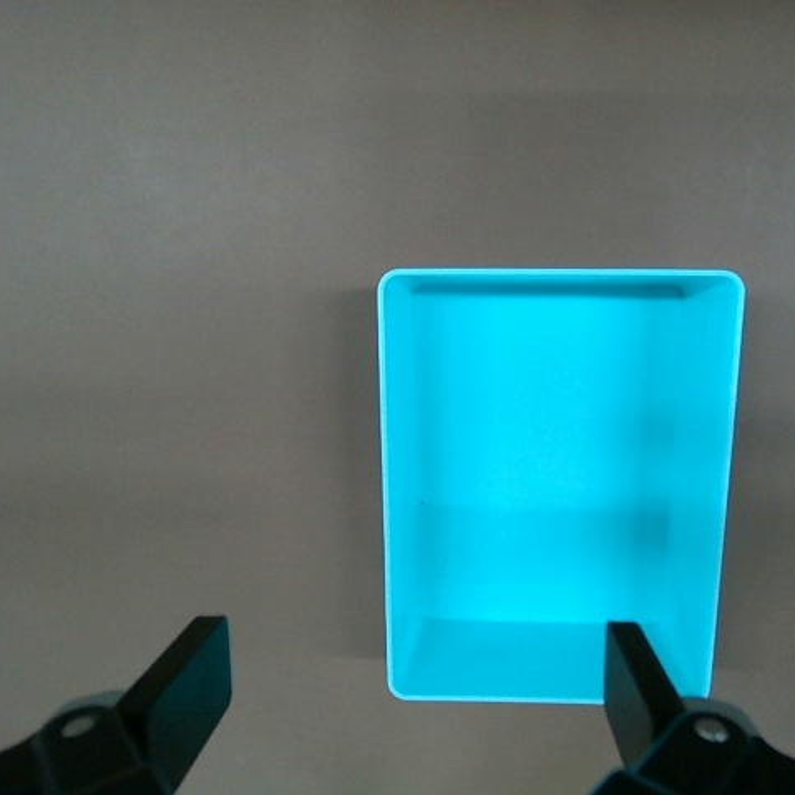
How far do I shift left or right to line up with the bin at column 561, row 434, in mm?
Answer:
right: 94 millimeters
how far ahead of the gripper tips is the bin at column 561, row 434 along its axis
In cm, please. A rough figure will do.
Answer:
~37 centimeters
